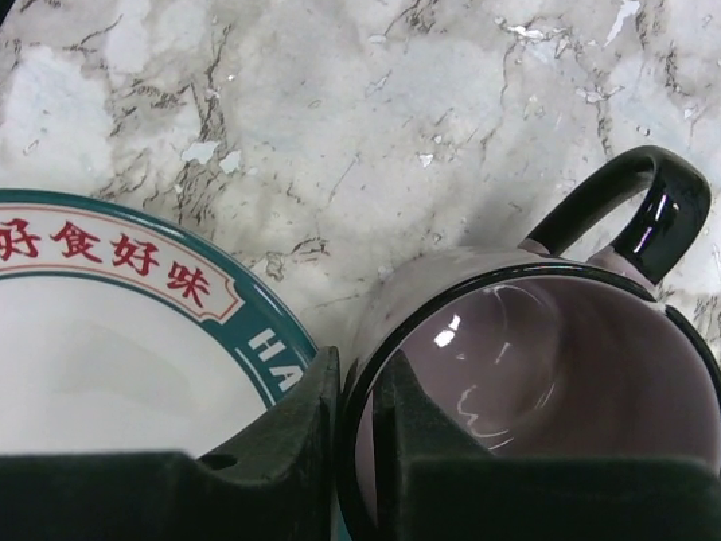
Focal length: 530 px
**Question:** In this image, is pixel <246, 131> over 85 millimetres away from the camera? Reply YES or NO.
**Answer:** YES

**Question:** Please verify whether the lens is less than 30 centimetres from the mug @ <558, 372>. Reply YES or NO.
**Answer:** YES

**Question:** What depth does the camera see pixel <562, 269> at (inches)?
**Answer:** 4.3 inches.

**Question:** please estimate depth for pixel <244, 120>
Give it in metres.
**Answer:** That's 0.188 metres.

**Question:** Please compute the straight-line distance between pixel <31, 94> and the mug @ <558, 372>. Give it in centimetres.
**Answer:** I get 19.8 centimetres.

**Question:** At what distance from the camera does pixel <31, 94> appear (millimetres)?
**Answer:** About 182 millimetres from the camera.

